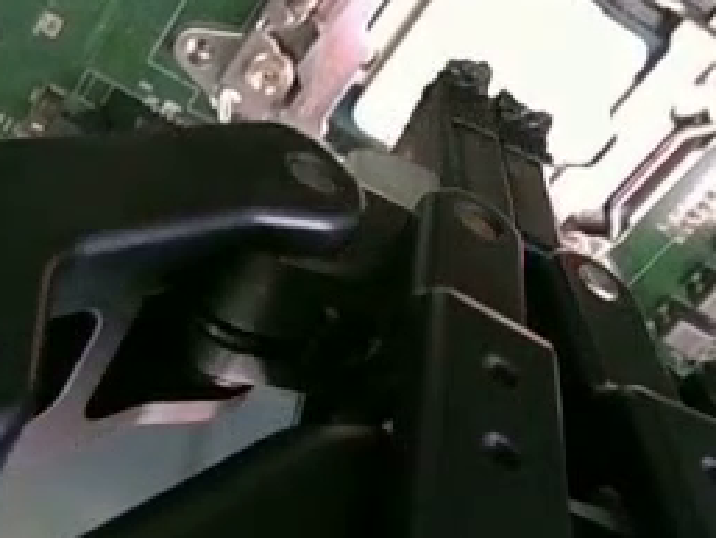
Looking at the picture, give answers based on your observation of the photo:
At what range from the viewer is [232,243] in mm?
106

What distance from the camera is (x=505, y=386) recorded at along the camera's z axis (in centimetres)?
9.1

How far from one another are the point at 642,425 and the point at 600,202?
12.2 cm

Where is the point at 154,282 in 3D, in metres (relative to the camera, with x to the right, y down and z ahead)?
(-0.018, 0.001, 0.099)

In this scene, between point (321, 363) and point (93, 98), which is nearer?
point (321, 363)

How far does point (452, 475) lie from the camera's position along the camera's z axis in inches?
3.07

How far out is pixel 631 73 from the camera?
0.636 feet

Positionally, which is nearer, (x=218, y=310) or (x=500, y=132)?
(x=218, y=310)

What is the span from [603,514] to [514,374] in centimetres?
1.4

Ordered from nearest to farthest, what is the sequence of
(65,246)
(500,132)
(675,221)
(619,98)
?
(65,246), (500,132), (619,98), (675,221)

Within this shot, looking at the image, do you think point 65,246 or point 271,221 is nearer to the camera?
point 65,246

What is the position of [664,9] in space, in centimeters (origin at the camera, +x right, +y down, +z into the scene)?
(5.4, -4.5, 19.0)

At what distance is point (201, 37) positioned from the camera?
20.1 centimetres

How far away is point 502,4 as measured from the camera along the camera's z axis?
187mm

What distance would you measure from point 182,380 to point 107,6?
11.2 cm

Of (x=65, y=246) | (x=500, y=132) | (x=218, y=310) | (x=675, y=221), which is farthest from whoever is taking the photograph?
(x=675, y=221)

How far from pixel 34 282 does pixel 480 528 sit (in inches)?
1.45

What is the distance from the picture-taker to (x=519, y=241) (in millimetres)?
121

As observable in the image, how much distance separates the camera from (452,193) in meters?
0.122

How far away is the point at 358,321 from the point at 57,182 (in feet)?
0.115

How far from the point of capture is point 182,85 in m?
0.208

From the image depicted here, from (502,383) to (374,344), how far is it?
0.019m

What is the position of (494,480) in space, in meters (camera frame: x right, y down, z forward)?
(0.010, 0.015, 0.079)
